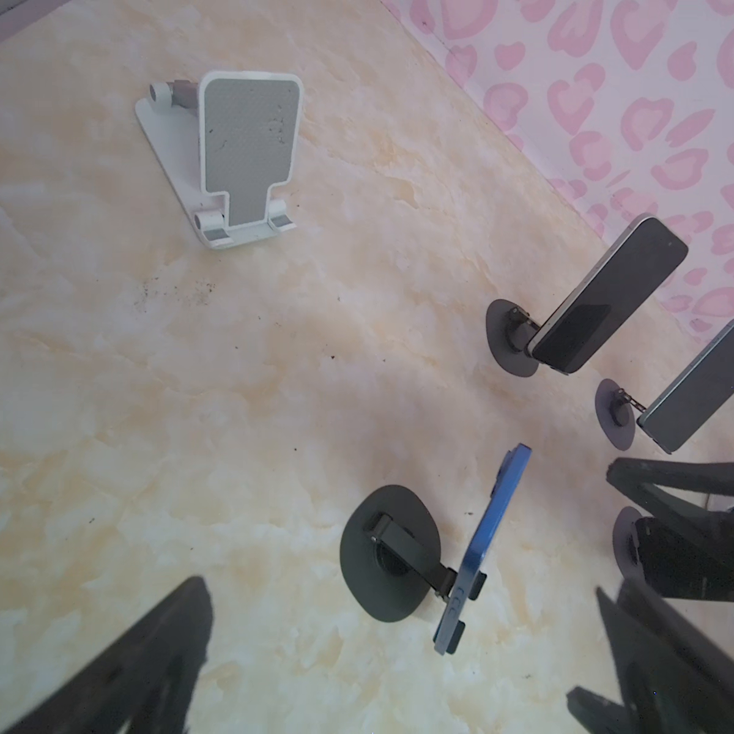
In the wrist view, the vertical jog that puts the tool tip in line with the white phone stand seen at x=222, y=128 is ten centimetres up.
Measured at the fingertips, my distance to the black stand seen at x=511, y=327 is thirty-eight centimetres.
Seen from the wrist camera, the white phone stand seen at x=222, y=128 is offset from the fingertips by ten centimetres to the left.
